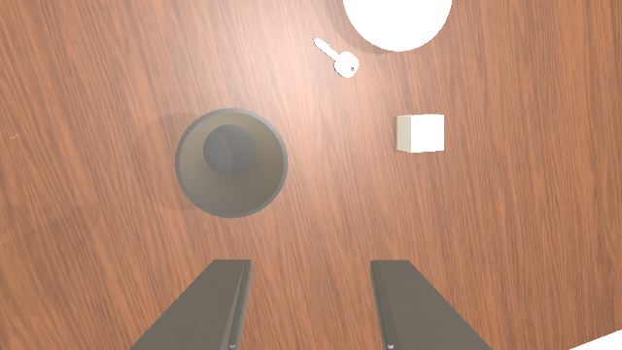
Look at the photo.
depth of the block at column 420, row 132
Round it.
roughly 39cm
How far is the cup at column 231, row 162 from me, looking through this camera? Round it.
roughly 38cm
Identify whichever of the point at column 548, row 334 and the point at column 268, row 211 lies farther from the camera.
the point at column 548, row 334
Camera distance of the point at column 497, row 98? Round it.
roughly 44cm
does the key at column 339, row 59 sit further than 70cm away from the lens
no
